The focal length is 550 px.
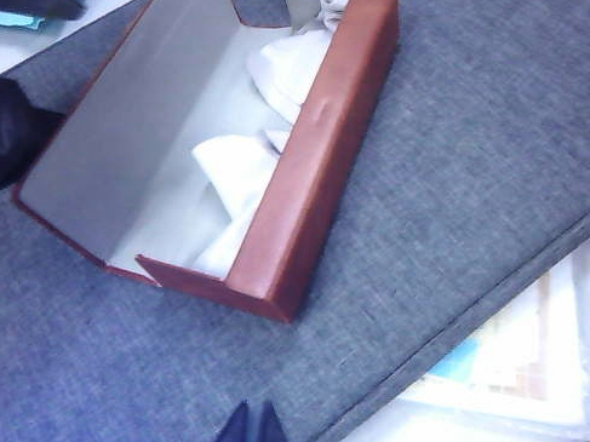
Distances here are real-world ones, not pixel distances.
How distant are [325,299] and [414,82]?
116mm

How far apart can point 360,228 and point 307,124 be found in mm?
50

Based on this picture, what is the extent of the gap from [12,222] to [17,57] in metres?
0.15

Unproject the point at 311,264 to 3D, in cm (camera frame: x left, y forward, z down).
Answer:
(-0.7, 22.6, 1.8)

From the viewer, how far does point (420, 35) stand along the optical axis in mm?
278

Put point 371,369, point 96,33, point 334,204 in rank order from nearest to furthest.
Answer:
point 371,369 < point 334,204 < point 96,33

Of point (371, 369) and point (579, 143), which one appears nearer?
point (371, 369)

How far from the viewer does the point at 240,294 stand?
203 millimetres

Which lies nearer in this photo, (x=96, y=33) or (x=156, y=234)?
(x=156, y=234)

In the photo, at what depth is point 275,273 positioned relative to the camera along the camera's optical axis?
0.20 m

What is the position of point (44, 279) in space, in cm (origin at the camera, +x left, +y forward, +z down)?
(11.4, 25.6, 2.6)

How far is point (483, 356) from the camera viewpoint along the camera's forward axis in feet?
0.76

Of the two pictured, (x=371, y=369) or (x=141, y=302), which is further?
(x=141, y=302)

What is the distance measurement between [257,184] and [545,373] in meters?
0.14

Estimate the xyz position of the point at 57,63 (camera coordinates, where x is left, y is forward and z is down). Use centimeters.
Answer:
(14.0, 32.5, -9.3)

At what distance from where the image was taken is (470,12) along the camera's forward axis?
27.9 cm

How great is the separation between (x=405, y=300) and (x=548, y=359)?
6.6 centimetres

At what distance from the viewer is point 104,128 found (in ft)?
0.77

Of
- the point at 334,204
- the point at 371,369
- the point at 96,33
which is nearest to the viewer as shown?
the point at 371,369

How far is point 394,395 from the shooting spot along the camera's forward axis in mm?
216

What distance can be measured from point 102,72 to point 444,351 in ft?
0.59

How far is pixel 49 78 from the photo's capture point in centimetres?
32.1

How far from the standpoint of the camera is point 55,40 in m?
0.37
